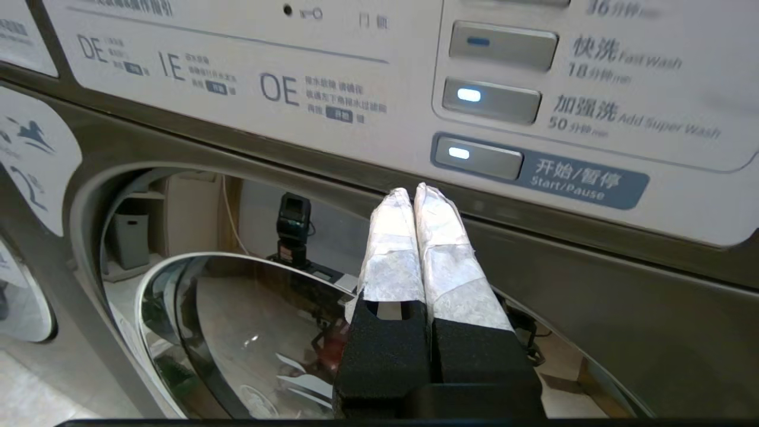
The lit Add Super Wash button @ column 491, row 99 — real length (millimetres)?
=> About 31 millimeters
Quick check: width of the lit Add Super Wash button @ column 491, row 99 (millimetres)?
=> About 11 millimeters
